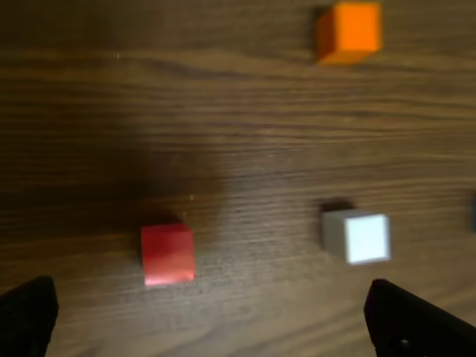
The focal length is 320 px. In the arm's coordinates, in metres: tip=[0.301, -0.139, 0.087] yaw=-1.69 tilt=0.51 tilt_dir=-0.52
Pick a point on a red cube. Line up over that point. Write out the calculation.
Red cube: pixel (167, 254)
Spot straight below the gripper: (181, 248)
Offset right in the image ≈ -0.008 m
Offset up in the image ≈ -0.003 m
Image right, in the arm's axes = (cos(yaw), sin(yaw)) = (cos(-1.69), sin(-1.69)) = (-0.119, -0.993)
Image up, in the arm's axes = (-sin(yaw), cos(yaw)) = (0.993, -0.119)
Move = offset right × image right + offset up × image up = -0.008 × (-0.119, -0.993) + (-0.003) × (0.993, -0.119) = (-0.002, 0.008) m
Goal = tip + move = (0.301, -0.139) + (-0.002, 0.008) = (0.299, -0.131) m
Length of the move = √((-0.002)² + 0.008²) = 0.008 m
Lined up already (within 0.02 m)? 0.008 < 0.02, so yes
